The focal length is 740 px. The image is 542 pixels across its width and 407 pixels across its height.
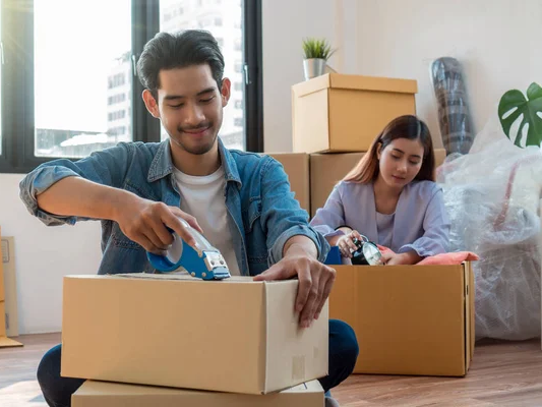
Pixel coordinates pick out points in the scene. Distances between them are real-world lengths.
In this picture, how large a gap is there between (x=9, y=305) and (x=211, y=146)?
7.42ft

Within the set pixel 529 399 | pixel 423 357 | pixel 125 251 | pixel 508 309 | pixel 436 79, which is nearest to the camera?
pixel 125 251

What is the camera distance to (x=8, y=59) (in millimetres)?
3388

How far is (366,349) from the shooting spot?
221 centimetres

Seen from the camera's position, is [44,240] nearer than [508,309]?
No

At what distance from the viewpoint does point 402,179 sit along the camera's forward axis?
8.04 ft

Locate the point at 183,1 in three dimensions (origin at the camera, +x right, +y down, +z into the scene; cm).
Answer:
(-45, -103, 379)

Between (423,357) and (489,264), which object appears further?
(489,264)

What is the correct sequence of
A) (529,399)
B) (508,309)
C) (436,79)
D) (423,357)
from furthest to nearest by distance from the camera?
(436,79) > (508,309) > (423,357) > (529,399)

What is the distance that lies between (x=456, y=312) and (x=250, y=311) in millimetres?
1408

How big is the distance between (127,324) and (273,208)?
0.41 meters

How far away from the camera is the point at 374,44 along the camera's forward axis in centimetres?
392

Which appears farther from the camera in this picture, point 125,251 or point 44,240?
point 44,240

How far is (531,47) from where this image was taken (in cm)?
307

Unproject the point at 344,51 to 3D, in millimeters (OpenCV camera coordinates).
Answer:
(394, -819, 4001)

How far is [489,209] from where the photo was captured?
2758mm

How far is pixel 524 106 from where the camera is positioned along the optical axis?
2.68 m

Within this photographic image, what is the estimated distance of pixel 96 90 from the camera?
3.62 meters

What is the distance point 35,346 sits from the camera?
9.46 feet

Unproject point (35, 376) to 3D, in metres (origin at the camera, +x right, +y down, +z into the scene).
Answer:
(-0.71, 0.52, 2.23)

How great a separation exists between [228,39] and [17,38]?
3.48ft

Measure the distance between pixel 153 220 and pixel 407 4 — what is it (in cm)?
305

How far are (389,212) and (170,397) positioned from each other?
5.66 ft
